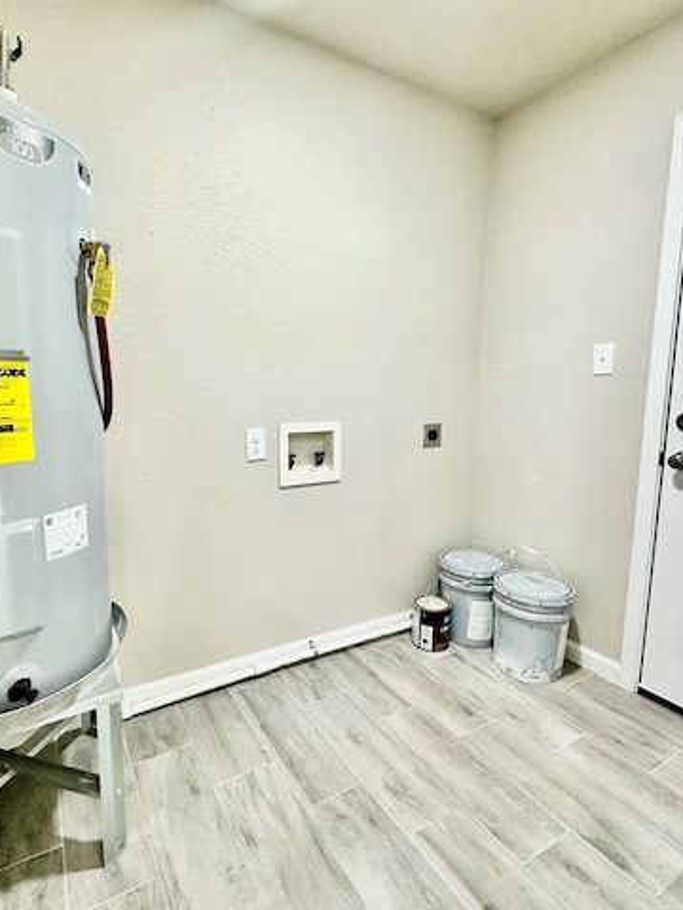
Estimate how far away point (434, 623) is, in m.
2.12
